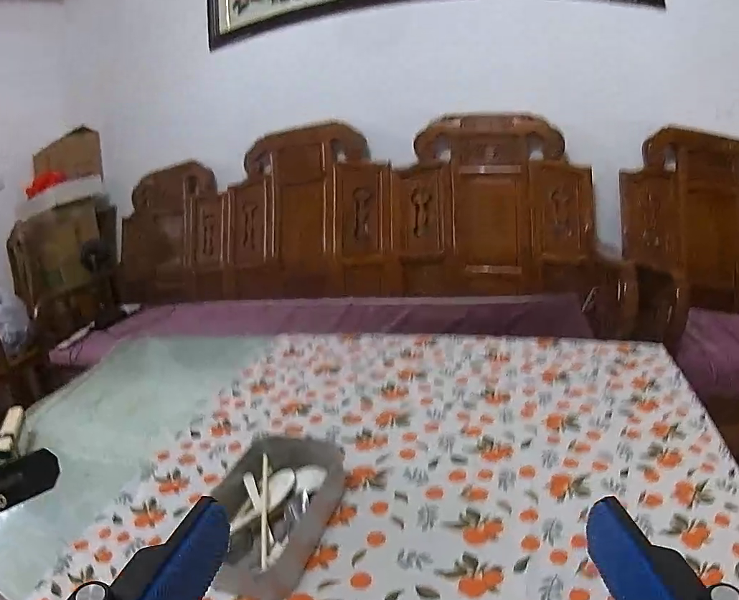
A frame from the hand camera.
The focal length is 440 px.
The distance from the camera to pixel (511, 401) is 0.65 metres.
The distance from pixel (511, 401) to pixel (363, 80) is 1.38 metres.
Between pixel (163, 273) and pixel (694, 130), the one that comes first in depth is pixel (694, 130).
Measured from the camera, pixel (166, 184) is 1.91 metres away.
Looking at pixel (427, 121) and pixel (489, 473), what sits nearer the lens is pixel (489, 473).
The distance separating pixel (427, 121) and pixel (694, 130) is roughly 0.98 metres.
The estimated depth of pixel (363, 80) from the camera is 1.56 metres.
